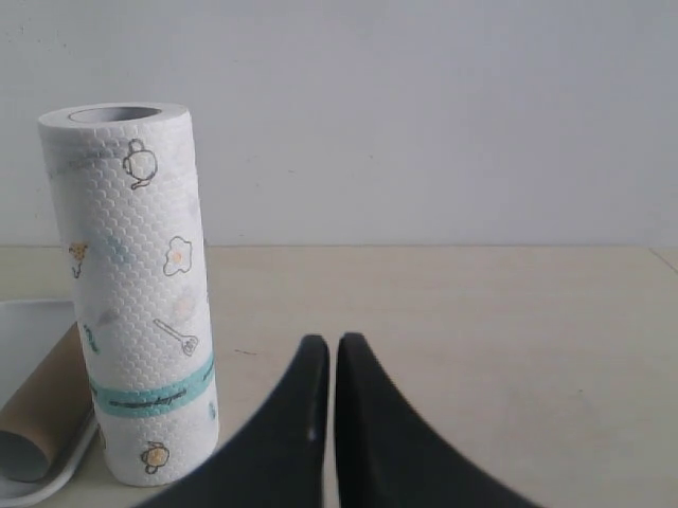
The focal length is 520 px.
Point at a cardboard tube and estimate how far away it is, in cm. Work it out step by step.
Location: (43, 415)
Edge pixels: (21, 386), (78, 428)
Size in the image = sqrt((78 - 21)**2 + (428 - 386)**2) = 71 px
Real size ~ 5.2 cm
Distance = focal length * real size / size in the image = 520 * 5.2 / 71 = 38.1 cm
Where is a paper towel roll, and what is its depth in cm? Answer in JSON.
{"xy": [119, 159], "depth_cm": 27.9}
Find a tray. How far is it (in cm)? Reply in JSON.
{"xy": [40, 320], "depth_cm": 55.7}
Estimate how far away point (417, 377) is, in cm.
46.3
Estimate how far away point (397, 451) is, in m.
0.072
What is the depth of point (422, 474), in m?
0.066
